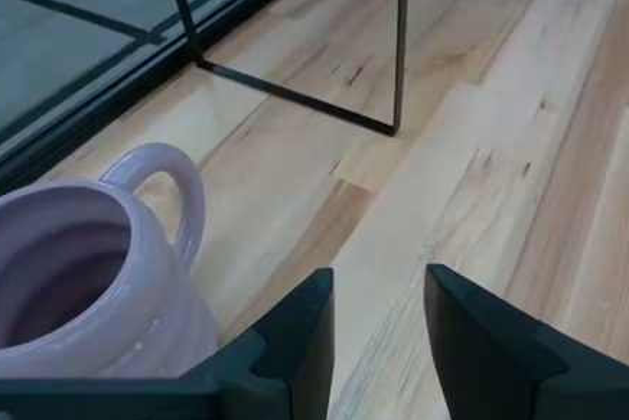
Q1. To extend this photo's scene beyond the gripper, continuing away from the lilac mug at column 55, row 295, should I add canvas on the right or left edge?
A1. right

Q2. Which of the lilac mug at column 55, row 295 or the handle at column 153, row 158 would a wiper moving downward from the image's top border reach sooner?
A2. the handle

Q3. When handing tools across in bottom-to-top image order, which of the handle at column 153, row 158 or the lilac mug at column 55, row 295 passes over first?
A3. the lilac mug

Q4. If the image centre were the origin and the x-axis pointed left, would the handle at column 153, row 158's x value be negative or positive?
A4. positive

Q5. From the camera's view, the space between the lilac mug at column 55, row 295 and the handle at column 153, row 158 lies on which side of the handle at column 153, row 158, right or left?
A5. left

